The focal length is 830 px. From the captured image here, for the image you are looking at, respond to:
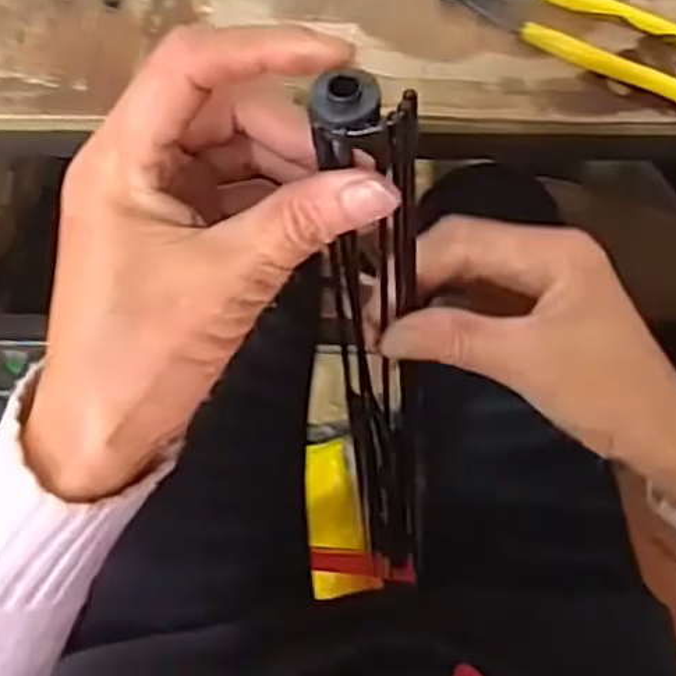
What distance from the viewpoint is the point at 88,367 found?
0.241 metres

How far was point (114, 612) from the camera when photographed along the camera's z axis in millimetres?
500

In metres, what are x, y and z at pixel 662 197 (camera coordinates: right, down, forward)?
(0.450, -0.198, 1.135)

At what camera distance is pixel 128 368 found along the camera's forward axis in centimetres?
23.7

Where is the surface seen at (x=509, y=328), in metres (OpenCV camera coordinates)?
(0.063, -0.005, 0.313)

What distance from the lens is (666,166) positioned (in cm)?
129.9

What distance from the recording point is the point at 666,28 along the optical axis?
1.481 feet

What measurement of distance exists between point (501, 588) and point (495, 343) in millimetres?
219

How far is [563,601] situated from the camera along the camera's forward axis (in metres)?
0.480

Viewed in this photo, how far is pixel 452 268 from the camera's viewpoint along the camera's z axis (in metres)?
0.315

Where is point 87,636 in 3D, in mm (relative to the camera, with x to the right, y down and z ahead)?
(-135, 155, 494)

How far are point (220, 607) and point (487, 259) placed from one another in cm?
28.8

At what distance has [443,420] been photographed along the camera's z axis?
1.625ft

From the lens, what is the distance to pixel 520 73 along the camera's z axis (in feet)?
1.510
